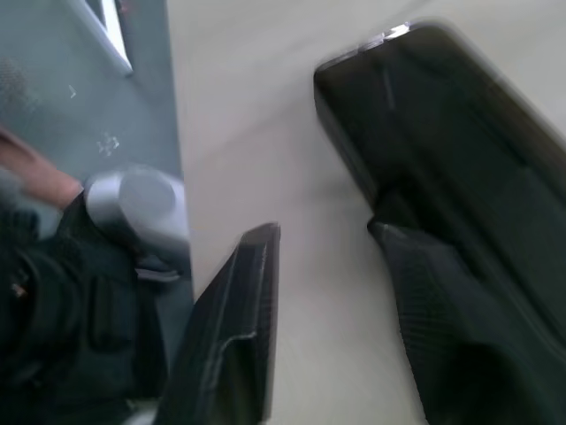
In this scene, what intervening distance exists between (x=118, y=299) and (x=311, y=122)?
259 millimetres

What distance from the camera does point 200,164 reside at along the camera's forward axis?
21.7 centimetres

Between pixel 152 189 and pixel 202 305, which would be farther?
pixel 152 189

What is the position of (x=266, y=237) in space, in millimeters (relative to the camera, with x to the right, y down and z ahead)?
(-3, 6, 80)

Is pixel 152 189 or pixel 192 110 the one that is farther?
pixel 152 189

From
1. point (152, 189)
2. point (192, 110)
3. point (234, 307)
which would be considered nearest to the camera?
point (234, 307)

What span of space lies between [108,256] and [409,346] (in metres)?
0.36

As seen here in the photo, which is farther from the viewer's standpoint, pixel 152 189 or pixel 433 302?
pixel 152 189

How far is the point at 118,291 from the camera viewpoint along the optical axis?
1.126 ft

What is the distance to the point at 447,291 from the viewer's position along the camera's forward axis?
6.4cm

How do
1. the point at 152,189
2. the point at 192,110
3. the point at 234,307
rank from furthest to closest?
1. the point at 152,189
2. the point at 192,110
3. the point at 234,307

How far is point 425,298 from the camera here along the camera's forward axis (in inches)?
2.67

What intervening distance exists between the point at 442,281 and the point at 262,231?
0.131 ft

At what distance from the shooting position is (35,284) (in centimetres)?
29.0

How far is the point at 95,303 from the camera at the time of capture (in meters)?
0.32

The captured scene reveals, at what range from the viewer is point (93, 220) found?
385 mm

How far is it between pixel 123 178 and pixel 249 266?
0.37m

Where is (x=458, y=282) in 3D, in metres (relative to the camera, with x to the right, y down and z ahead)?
(0.035, 0.013, 0.067)

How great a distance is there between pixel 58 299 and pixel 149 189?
0.16 metres

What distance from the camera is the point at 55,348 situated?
29.4 cm

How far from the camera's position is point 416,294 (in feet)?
0.23

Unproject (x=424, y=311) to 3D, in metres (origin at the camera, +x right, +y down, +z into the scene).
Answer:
(0.029, 0.019, 0.068)

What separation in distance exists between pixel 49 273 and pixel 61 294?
2.1cm
